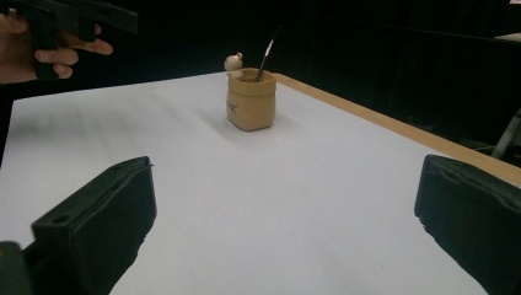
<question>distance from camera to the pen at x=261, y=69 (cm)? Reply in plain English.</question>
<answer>The pen at x=261, y=69 is at a depth of 41.6 centimetres.</answer>
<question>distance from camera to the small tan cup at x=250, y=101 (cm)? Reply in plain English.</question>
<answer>The small tan cup at x=250, y=101 is at a depth of 38.8 centimetres.</answer>
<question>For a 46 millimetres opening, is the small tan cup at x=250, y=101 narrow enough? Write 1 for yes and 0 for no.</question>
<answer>0</answer>
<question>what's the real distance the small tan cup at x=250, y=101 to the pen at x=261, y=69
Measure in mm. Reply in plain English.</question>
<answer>Straight-line distance, the small tan cup at x=250, y=101 to the pen at x=261, y=69: 64 millimetres.</answer>
